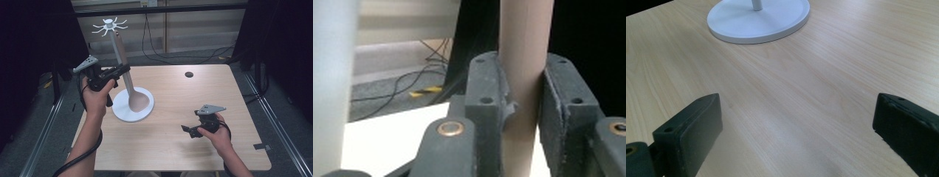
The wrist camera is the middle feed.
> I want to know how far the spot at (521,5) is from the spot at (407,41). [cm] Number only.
178.6
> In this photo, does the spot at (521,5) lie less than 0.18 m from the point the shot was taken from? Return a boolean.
True
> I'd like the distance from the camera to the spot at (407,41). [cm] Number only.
181.1
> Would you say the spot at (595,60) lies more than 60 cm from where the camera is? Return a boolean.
True
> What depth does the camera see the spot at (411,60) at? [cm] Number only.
206.6
